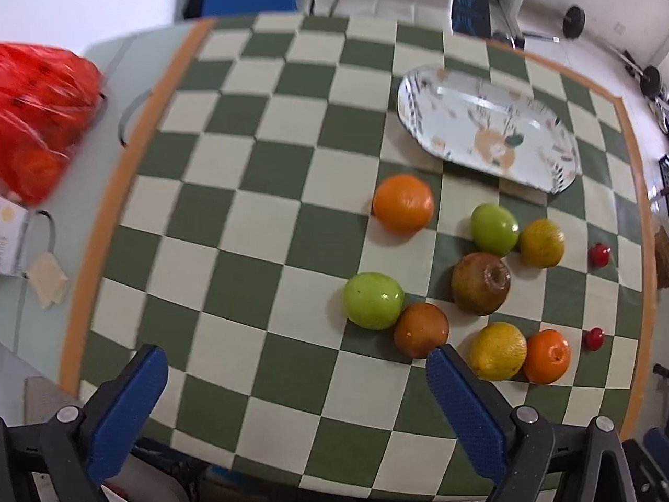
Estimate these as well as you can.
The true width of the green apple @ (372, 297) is 2.4 in.
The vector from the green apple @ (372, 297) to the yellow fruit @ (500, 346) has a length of 5.7 in.
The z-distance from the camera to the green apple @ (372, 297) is 11.7 in.
